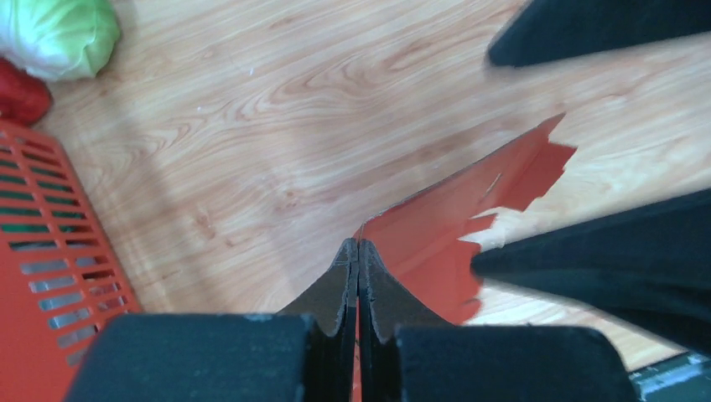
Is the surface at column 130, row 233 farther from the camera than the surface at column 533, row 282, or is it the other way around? surface at column 130, row 233
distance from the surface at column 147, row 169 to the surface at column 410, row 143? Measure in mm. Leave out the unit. 266
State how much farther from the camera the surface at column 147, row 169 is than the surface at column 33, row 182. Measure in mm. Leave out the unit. 62
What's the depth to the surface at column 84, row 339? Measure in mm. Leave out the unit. 277
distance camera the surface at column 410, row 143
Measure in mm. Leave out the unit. 352
